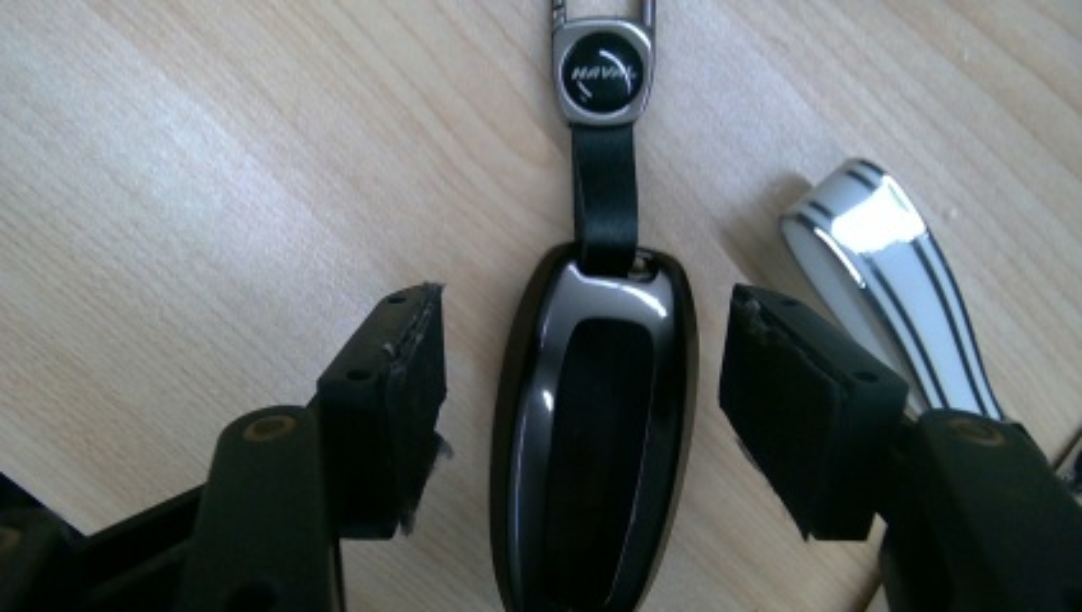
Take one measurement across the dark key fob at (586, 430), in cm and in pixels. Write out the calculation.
Physical size: about 3.8 cm
Opposite edges: (497, 423), (687, 438)
Size in pixels = sqrt((687 - 497)^2 + (438 - 423)^2) = 191 px
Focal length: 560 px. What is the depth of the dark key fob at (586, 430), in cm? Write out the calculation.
Depth = focal length * physical size / size in pixels = 560 * 3.8 / 191 = 11.1 cm
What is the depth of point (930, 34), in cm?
11.9
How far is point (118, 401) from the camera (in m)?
0.122
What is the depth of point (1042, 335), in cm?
12.9
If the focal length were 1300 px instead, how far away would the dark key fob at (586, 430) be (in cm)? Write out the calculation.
Depth = focal length * physical size / size in pixels = 1300 * 3.8 / 191 = 25.9 cm
